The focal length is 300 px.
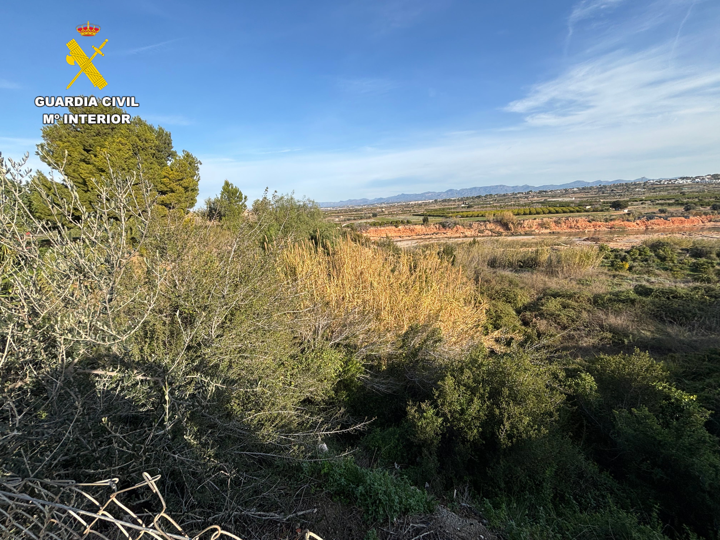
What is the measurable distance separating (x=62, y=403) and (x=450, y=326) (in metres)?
5.64

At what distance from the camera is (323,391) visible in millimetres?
4430

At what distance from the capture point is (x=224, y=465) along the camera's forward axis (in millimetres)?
2371

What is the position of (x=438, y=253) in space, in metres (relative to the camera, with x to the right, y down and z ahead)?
(3.20, -0.69, 12.07)

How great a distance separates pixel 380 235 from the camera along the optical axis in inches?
901

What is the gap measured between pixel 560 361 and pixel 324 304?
14.9ft

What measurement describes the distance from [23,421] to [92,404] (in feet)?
1.14

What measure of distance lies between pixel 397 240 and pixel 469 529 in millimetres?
20868

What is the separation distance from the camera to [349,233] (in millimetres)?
9508

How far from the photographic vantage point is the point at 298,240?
8078mm

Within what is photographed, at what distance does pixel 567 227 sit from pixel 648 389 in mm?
26613

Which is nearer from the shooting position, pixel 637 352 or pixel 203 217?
pixel 637 352

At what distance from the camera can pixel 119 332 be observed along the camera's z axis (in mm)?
2504

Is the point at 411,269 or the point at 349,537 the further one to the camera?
the point at 411,269

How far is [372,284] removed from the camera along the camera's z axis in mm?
6125

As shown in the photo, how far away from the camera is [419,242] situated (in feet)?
69.2

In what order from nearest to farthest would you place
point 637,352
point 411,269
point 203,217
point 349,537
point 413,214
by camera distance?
1. point 349,537
2. point 637,352
3. point 203,217
4. point 411,269
5. point 413,214

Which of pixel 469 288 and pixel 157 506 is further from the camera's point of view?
pixel 469 288

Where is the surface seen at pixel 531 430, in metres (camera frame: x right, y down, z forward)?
(1.98, 1.85, 3.43)

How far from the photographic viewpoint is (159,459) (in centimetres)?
239

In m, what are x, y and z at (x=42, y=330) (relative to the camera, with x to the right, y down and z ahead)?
(-2.26, 0.43, 2.11)

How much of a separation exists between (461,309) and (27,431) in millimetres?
6376

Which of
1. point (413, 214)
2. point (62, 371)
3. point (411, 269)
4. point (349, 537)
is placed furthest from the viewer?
point (413, 214)
